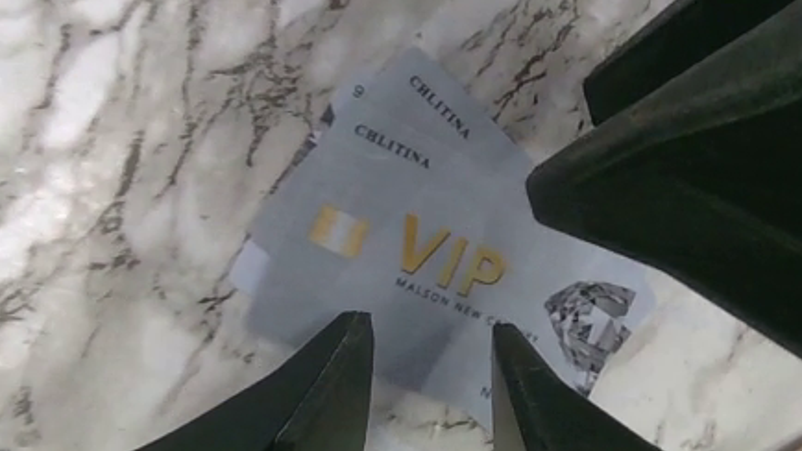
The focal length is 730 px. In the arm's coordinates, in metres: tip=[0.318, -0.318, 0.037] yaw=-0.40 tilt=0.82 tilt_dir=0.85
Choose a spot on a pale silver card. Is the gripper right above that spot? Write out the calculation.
Pale silver card: pixel (416, 243)
Where the gripper would land: (402, 323)
Error right in the picture ~ 0.003 m
Error up in the picture ~ 0.019 m
Picture right, in the arm's axes = (cos(yaw), sin(yaw)) = (cos(-0.40), sin(-0.40)) = (0.921, -0.389)
Picture up, in the arm's axes = (-sin(yaw), cos(yaw)) = (0.389, 0.921)
Move = error right * picture right + error up * picture up = 0.003 * (0.921, -0.389) + 0.019 * (0.389, 0.921) = (0.010, 0.016) m
Goal = tip + move = (0.318, -0.318) + (0.010, 0.016) = (0.328, -0.302) m
Length of the move = sqrt(0.010**2 + 0.016**2) = 0.019 m
Lined up (within 0.02 m)? 0.019 < 0.02, so yes
